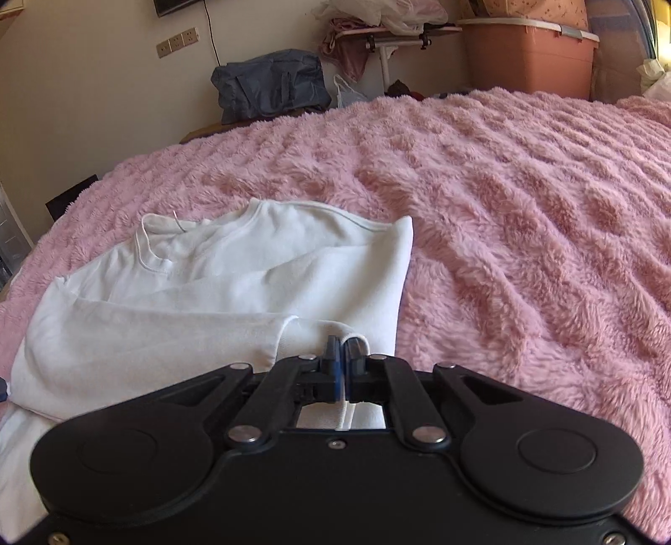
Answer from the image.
Q1. i need the depth for the point at (289,112)
A1. The depth is 128.1 cm.

Q2. how much deeper in the frame is the salmon storage bin at pixel (529,59) than the blanket at pixel (524,210)
A2. It's 48.9 cm farther away.

Q3. Looking at this photo, what's the depth of the dark blue bag at pixel (273,84)?
A3. It's 120.7 cm away.

Q4. i need the depth for the point at (483,186)
A4. Estimated at 30.5 cm.

Q5. Taking the point at (548,302) as the reference, how far behind it is the point at (414,149) in depth?
A5. The point at (414,149) is 21.1 cm farther back.

Q6. How far away from the viewer does the point at (239,198) sit?
A6. 40.6 cm or so.

Q7. What's the distance from my viewpoint to the point at (262,397)?
A7. It's roughly 7.1 cm from the lens.

